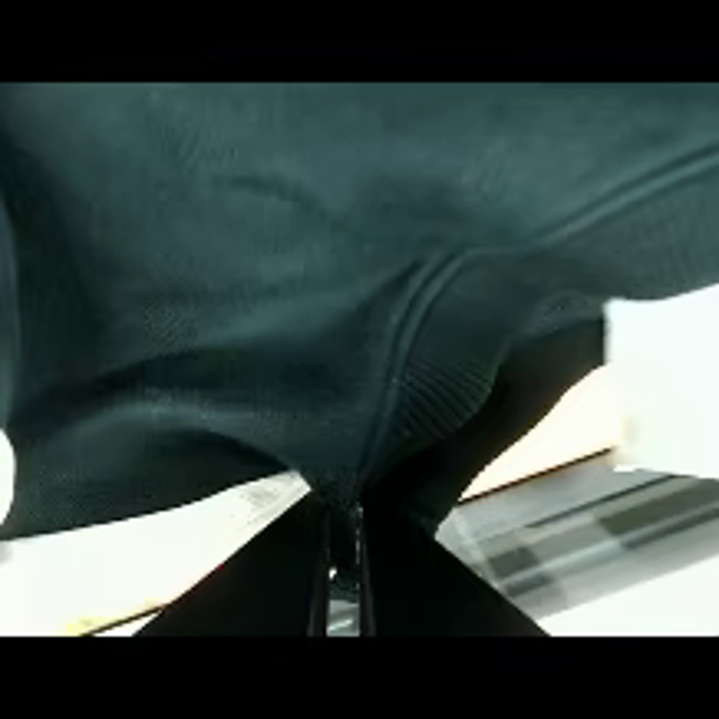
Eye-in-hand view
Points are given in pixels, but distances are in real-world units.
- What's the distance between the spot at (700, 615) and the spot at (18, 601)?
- 19.5 centimeters
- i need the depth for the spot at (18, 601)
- 20.1 centimeters
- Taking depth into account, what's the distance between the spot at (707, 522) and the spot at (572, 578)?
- 4.2 centimeters
